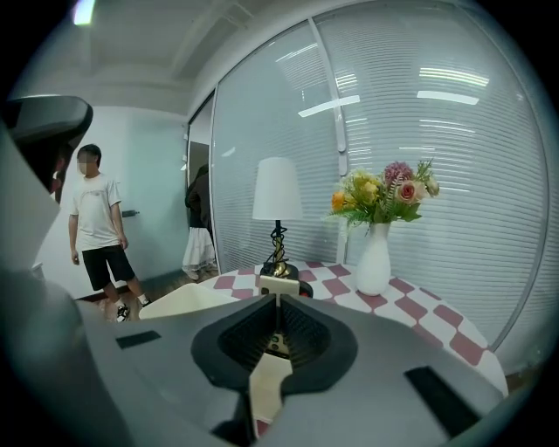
<question>Please report the distance between the lens and the spot at pixel (189, 293). Measure in mm. Number only.</question>
<answer>213</answer>
<question>How far is the spot at pixel (362, 241) from where the picture was taken, in mm? Number only.</question>
<answer>468</answer>
<question>Quick one: depth of the spot at pixel (334, 198), in mm? Number only.</question>
<answer>294</answer>
<question>Judging by depth only, is the spot at pixel (319, 261) nearer to the viewer than the spot at pixel (370, 157)?</question>
<answer>nope</answer>
<question>How far is the spot at pixel (353, 230) from me, looking through this camera, in mm? Number only.</question>
<answer>488</answer>
